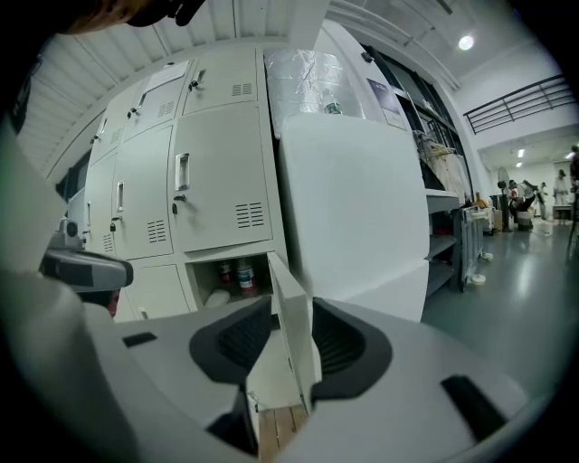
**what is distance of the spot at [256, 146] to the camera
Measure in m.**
It's about 0.342m away.

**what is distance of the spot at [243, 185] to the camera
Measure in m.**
It's about 0.339m away.

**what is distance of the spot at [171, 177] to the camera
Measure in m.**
It's about 0.305m away.

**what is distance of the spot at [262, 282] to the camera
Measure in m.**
It's about 0.588m away.

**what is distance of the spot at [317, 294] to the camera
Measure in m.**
It's about 0.323m away.

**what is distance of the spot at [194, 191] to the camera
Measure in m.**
It's about 0.307m away.

